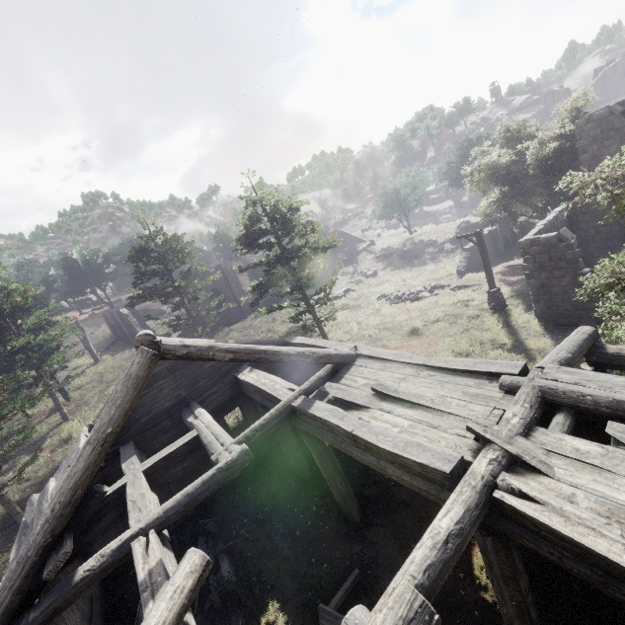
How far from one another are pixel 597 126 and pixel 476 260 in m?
13.3

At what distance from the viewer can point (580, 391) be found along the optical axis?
190 inches

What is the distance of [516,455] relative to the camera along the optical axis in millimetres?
4361

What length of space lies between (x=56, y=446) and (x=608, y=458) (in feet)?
82.1

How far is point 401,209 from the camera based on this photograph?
4979cm

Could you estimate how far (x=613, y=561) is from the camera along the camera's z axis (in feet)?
9.92

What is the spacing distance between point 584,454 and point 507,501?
1.30 m

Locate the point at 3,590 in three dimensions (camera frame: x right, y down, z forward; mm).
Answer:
(-4864, 4378, 4965)

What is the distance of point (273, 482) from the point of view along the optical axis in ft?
37.5

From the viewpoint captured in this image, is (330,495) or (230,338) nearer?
(330,495)

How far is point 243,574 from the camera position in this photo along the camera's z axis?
8.92m

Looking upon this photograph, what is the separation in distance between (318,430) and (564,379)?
190 inches

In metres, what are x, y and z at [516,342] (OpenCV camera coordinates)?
(9.53, 1.38, 14.77)

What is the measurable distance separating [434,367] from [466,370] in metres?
0.75

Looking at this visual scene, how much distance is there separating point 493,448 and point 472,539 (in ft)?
19.0

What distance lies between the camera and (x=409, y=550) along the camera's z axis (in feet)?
28.2

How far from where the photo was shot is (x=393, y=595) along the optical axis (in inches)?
133

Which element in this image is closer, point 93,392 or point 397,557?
point 397,557

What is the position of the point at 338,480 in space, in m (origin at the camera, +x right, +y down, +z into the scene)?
(0.72, 4.73, 8.92)

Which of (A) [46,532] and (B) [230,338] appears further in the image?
(B) [230,338]

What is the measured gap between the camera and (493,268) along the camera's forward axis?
29.0m

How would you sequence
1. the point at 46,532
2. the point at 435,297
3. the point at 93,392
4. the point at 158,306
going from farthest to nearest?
the point at 158,306 > the point at 93,392 > the point at 435,297 > the point at 46,532

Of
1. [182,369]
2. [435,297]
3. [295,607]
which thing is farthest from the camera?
[435,297]
